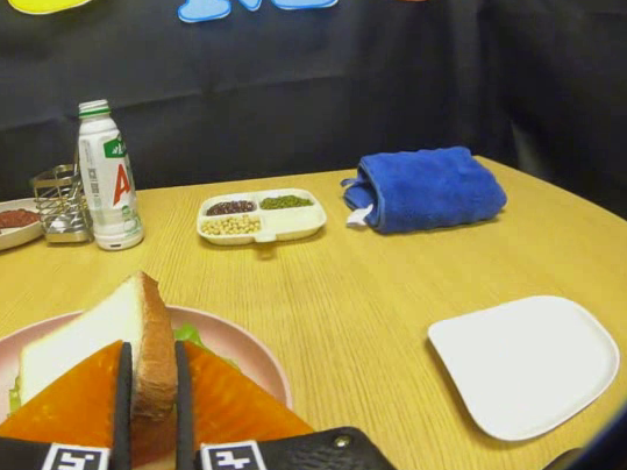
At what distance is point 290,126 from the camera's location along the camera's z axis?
2.358 ft

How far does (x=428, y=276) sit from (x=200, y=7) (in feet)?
2.146

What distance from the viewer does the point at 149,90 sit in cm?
60.9

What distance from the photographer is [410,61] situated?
0.740 metres

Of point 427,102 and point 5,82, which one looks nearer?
point 5,82

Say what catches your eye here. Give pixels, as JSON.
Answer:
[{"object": "bread slice", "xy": [97, 329]}]

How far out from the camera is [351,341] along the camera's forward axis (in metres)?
0.274

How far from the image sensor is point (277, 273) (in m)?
0.367

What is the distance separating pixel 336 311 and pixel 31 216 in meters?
0.466

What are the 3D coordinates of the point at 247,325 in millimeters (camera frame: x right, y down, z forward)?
(-48, 82, 288)

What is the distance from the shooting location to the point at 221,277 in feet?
1.167

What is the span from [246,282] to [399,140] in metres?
0.595

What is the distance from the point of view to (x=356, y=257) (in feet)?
1.311

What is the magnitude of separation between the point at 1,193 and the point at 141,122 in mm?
374

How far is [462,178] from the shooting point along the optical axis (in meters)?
0.451

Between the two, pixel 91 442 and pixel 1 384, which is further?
pixel 1 384

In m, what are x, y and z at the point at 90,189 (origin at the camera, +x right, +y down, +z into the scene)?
(-0.241, -0.055, 0.353)

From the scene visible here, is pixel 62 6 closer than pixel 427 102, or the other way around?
pixel 62 6
